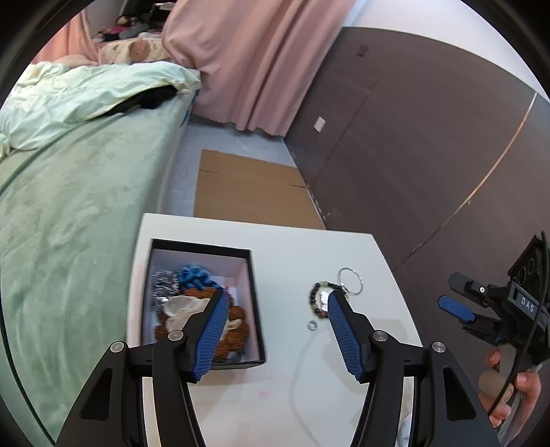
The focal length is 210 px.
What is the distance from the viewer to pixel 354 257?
1.215 ft

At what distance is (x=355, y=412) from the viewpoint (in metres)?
0.19

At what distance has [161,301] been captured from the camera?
0.17 meters

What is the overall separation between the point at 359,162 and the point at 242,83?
3.304ft

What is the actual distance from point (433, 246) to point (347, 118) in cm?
82.5

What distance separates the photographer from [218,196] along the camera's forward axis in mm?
988

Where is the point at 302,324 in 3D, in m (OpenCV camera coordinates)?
(0.033, 0.108, 0.253)

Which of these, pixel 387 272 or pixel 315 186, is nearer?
pixel 387 272

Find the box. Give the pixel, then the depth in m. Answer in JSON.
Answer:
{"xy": [249, 276], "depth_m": 0.207}

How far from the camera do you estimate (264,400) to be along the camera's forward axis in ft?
0.57

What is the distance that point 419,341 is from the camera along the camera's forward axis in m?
0.29

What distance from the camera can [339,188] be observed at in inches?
41.86

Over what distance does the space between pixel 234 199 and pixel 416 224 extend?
0.82 meters

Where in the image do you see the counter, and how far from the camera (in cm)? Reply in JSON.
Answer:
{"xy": [292, 254], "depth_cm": 32.0}

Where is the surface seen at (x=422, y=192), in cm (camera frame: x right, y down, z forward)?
(53.3, -17.3, 62.6)

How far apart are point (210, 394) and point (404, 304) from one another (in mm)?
361

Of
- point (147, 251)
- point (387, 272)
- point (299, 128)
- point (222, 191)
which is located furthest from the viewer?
point (299, 128)

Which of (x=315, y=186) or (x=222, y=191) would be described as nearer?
(x=222, y=191)

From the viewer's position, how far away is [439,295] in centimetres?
53.6
